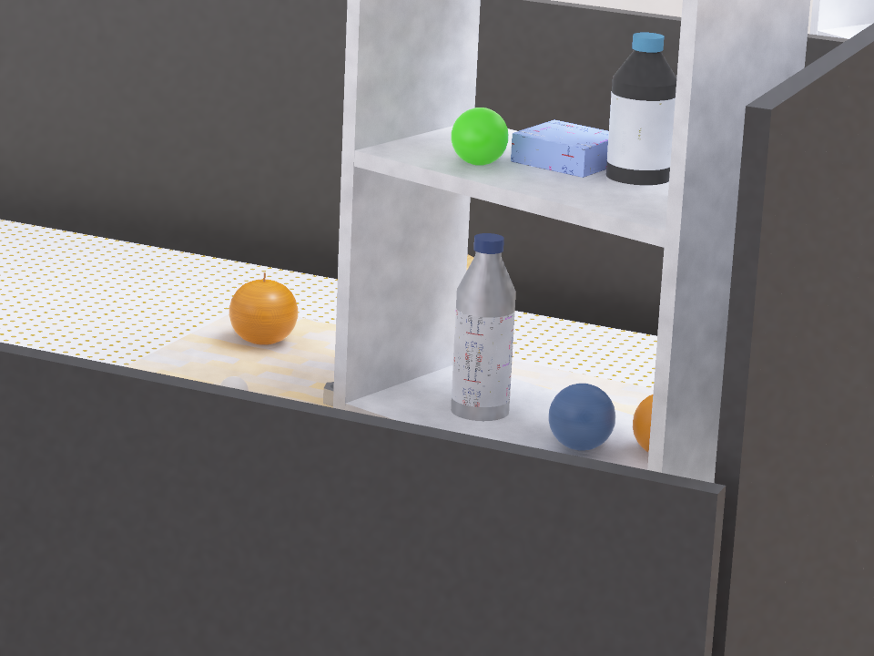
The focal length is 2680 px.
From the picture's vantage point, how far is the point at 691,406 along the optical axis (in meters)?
2.523

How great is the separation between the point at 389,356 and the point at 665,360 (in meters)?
0.411

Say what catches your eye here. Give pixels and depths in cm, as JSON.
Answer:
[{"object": "bottle", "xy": [483, 335], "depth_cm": 269.4}]

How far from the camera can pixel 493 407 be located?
2722mm

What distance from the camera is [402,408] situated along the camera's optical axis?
274.8cm

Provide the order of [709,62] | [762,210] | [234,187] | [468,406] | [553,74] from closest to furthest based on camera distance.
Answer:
[762,210]
[709,62]
[468,406]
[553,74]
[234,187]

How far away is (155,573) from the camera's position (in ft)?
7.372

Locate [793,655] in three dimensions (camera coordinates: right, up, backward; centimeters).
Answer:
(31.0, -28.5, -232.9)

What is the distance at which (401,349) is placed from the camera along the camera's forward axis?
110.50 inches

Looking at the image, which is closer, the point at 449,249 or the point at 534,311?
the point at 449,249

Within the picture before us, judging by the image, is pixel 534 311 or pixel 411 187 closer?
pixel 411 187

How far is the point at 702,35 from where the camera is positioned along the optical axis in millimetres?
2387

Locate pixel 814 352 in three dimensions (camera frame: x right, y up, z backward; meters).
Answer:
(0.313, -0.020, -2.216)

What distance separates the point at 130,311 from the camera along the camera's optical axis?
3.063 meters

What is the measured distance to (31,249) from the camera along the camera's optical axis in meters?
3.276

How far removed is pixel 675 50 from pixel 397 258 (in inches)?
18.98

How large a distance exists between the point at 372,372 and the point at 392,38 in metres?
0.351

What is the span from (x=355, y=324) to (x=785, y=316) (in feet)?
2.370
